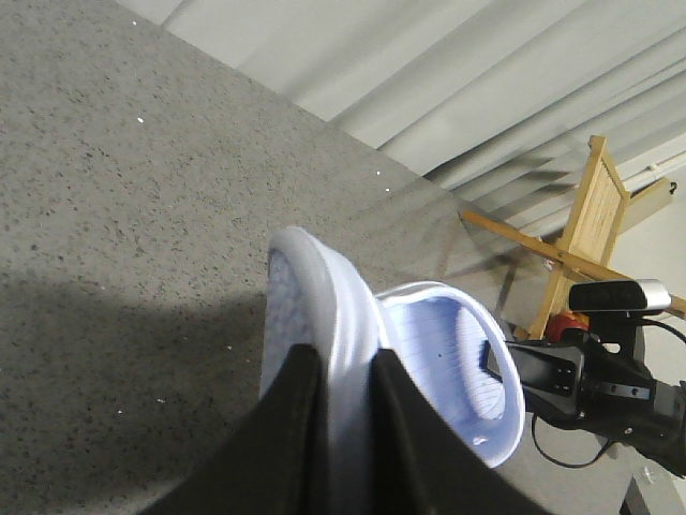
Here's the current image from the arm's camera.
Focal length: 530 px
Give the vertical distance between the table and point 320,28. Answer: 8.7 centimetres
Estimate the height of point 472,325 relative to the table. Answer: 16.6 centimetres
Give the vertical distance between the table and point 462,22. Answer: 20.0 centimetres
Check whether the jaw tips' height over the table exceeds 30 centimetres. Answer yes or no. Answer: no
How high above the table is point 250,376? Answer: 0.0 centimetres
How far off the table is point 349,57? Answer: 8.5 centimetres
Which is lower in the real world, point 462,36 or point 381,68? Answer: point 381,68
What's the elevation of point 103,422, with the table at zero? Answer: 0.0 centimetres
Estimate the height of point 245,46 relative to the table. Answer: 2.9 centimetres
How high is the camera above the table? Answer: 25.0 centimetres
